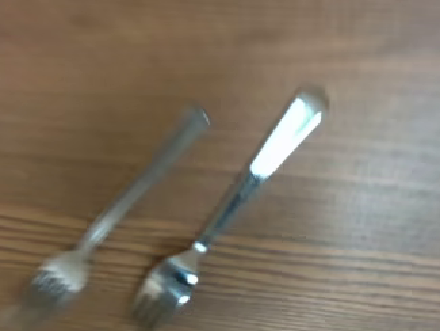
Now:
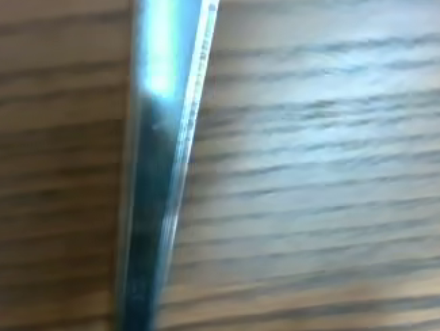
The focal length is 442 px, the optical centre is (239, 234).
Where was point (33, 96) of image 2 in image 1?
[146, 152]
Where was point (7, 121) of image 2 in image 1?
[136, 158]
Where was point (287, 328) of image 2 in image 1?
[214, 248]
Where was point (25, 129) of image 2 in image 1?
[141, 162]
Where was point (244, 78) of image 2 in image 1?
[212, 158]
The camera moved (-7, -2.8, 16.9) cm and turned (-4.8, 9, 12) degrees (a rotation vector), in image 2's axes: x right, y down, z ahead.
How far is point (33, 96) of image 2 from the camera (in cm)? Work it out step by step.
Match in image 1: (146, 152)
Lens distortion: small
With the camera's turn undone = (146, 152) rotated by (4.8, -9, -12) degrees = (48, 138)
Shift in y = 138 - 96 = 42 px
Pixels from centre = 138 - 234 = -96 px
Depth = (focal length × move down - pixels from centre × move ahead) / shift = (442 × (-2.8) - (-96) × 16.9) / 42 = (-1237.6 - (-1622.4)) / 42 = 384.8 / 42 = 9.2 cm
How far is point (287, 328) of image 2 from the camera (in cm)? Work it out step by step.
Match in image 1: (214, 248)
Lens distortion: small
With the camera's turn undone = (214, 248) rotated by (4.8, -9, -12) degrees = (143, 223)
Shift in x = 143 - 287 = -144 px
Pixels from centre = 143 - 239 = -96 px
Depth = (focal length × move right - pixels from centre × move ahead) / shift = (442 × (-7) - (-96) × 16.9) / (-144) = (-3094 - (-1622.4)) / (-144) = -1471.6 / (-144) = 10.2 cm
